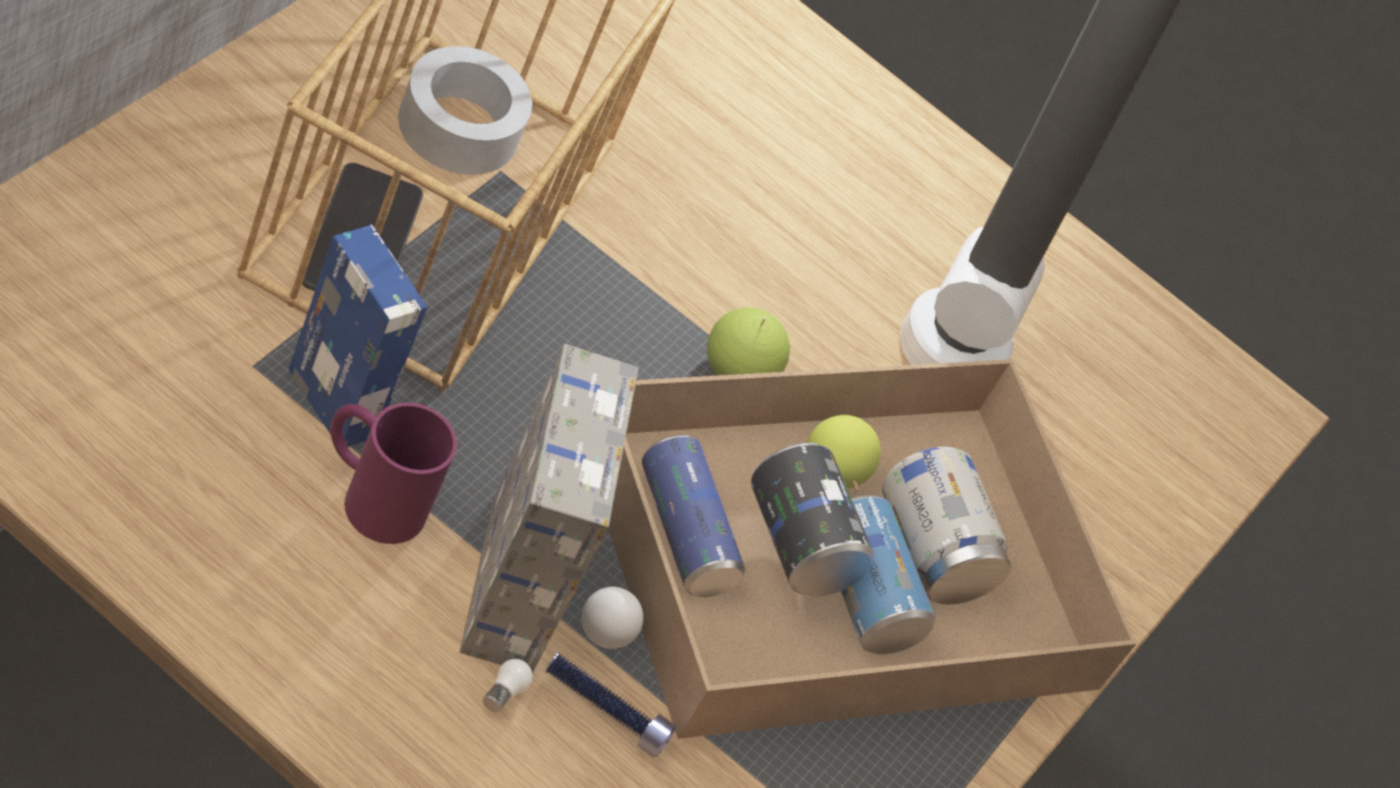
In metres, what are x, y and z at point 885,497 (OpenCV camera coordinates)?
(0.160, 0.090, 2.415)

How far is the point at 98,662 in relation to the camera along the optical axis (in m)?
2.835

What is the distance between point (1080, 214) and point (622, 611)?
1.642 metres

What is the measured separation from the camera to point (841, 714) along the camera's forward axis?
2287 millimetres

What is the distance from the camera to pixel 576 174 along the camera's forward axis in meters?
2.501

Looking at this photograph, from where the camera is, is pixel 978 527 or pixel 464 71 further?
pixel 464 71

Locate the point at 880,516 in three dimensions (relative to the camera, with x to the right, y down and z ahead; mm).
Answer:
(152, 103, 2349)

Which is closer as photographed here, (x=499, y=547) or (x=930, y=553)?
(x=499, y=547)

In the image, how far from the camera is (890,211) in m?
2.677

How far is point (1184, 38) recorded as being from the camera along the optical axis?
13.163 feet

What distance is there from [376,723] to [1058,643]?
61.9 cm

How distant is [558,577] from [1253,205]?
1964 mm

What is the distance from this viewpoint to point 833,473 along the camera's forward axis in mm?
2314

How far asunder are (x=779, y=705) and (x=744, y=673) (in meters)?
0.061

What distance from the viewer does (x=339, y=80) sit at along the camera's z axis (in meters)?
2.320

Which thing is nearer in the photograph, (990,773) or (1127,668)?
(990,773)

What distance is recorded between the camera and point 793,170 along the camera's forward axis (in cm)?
266.9
